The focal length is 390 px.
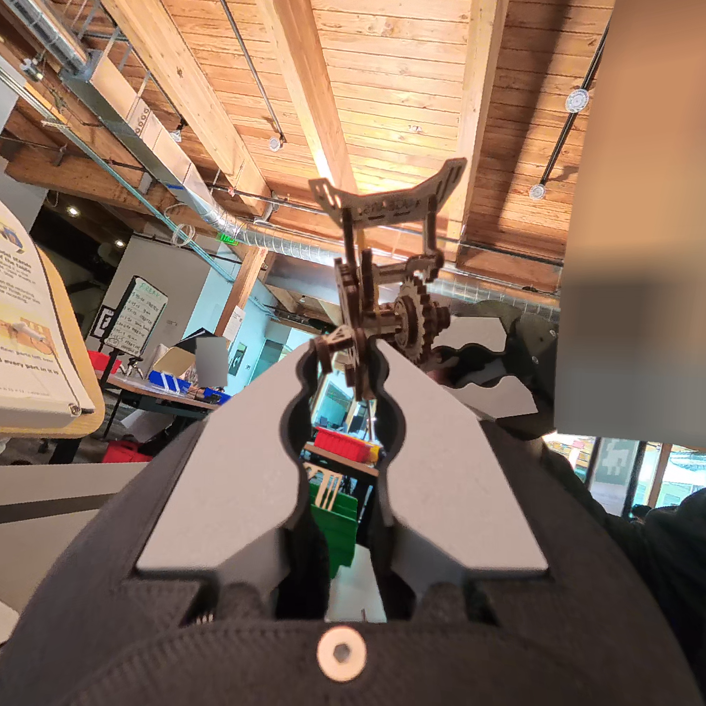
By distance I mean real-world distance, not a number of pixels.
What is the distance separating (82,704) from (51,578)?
0.078ft

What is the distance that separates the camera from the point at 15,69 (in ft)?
12.293

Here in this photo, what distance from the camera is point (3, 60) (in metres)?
3.638

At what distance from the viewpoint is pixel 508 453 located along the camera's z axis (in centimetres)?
8.4

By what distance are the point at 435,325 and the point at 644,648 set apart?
10.7 centimetres

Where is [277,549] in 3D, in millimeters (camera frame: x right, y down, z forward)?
(-13, 35, 66)

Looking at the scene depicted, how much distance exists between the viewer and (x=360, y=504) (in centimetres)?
193.7

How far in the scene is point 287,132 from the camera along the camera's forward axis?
401.4 centimetres

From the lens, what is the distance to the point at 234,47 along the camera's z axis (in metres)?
3.292

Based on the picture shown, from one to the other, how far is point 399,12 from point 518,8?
707mm

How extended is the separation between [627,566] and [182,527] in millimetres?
75

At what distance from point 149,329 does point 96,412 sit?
5.372ft

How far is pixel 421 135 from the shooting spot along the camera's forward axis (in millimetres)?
3490

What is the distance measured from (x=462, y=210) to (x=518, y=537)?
3.830 m

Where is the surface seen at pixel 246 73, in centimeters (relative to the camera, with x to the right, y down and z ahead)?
(-90.5, -232.5, 350.3)

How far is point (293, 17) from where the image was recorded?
2.621 metres

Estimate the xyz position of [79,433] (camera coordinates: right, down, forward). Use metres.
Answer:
(-0.256, 0.079, 0.354)

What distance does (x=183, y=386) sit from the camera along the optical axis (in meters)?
3.230
